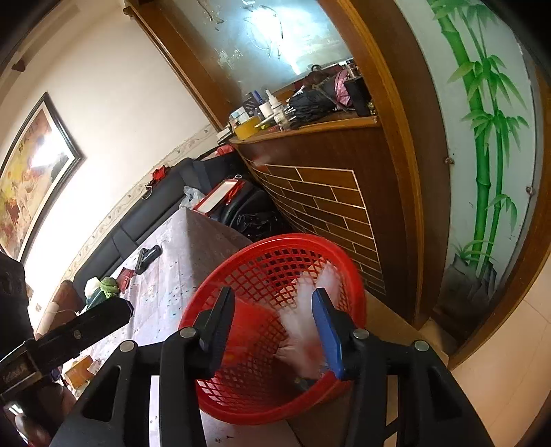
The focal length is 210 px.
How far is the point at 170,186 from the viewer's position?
1.503m

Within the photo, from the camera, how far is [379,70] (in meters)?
0.180

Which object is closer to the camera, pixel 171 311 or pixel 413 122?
pixel 413 122

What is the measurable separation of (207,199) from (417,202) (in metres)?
1.191

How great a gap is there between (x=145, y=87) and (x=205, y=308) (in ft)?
6.461

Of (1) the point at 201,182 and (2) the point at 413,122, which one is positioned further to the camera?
(1) the point at 201,182

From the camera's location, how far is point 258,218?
111.9 cm

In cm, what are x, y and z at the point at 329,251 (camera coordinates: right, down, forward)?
(5.5, 1.3, 19.9)

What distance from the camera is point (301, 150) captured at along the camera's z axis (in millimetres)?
487

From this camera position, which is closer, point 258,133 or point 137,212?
point 258,133

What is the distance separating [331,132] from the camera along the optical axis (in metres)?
0.355

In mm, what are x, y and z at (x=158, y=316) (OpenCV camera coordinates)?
(-214, 151, 340)

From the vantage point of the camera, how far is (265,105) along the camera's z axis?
67.1cm

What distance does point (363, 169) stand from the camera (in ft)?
1.220

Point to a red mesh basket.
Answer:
(299,240)

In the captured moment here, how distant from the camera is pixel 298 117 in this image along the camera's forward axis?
1.296ft

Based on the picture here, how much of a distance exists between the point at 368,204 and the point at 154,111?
183.9 cm

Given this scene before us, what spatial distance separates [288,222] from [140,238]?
1.226 metres

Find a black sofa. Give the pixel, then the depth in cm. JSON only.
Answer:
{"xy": [144, 213], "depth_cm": 147.7}
